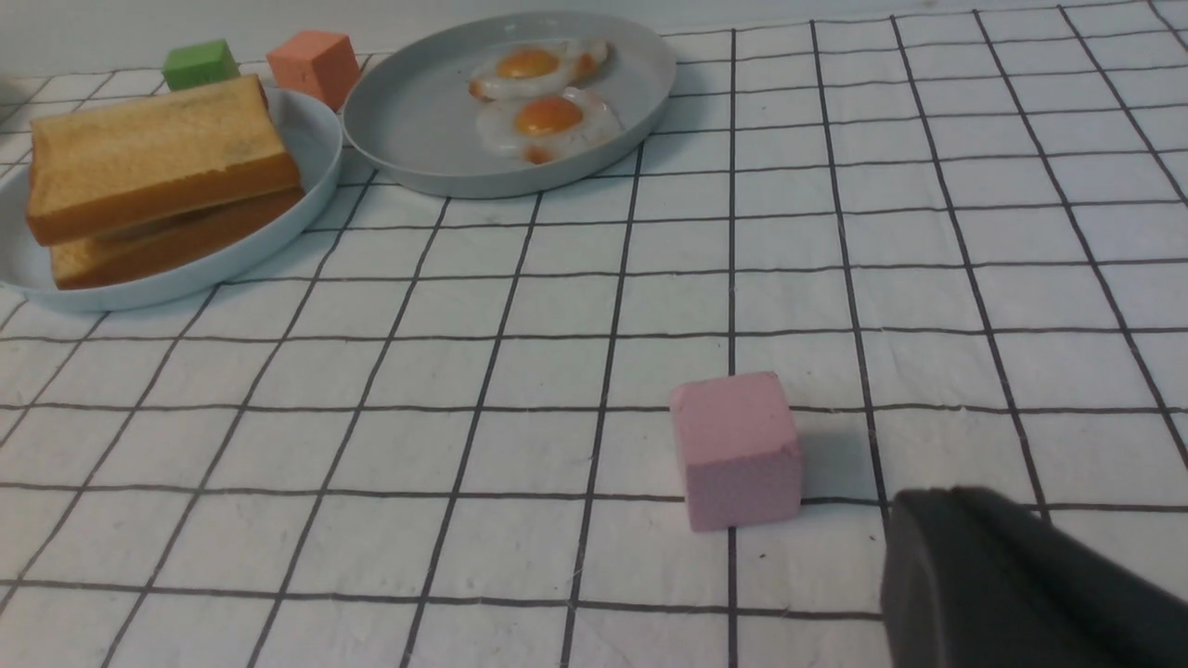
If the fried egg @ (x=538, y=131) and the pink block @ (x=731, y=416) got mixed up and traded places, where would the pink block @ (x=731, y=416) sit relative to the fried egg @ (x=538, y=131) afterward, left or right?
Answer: Left.
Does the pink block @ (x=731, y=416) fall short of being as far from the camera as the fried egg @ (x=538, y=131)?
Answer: Yes.
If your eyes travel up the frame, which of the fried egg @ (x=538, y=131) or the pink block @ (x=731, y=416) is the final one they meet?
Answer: The fried egg.
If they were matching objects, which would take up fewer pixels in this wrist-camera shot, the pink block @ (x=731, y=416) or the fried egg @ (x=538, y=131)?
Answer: The fried egg.
